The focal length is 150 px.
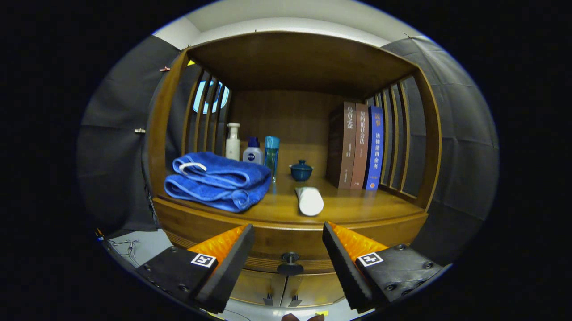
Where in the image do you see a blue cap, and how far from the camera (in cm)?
[253,142], 40.8 cm

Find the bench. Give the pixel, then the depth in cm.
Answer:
[357, 207], 23.5 cm

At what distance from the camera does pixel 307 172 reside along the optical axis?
40.9cm

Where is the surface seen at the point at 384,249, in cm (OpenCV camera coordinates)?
(6.3, 6.3, 6.5)

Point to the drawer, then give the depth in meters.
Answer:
(286, 249), 0.172 meters

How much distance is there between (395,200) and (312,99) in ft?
1.523

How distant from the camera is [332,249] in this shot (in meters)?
0.102

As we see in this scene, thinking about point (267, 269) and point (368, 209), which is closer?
point (267, 269)

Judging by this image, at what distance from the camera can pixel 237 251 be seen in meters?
0.086

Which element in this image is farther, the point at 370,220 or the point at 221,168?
the point at 221,168

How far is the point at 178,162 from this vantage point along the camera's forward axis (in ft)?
0.705

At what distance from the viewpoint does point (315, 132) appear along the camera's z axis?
1.649ft

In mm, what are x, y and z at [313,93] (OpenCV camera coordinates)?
(89, -313, 483)

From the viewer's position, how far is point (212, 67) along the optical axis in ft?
0.880

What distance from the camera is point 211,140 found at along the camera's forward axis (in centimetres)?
39.9

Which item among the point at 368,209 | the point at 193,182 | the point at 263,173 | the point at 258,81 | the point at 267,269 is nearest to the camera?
the point at 267,269

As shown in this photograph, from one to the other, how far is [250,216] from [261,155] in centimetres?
25.7

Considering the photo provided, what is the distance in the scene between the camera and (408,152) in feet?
0.860

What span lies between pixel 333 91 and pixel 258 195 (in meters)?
0.480

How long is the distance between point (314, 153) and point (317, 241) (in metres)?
0.385

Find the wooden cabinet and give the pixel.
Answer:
[161,133]
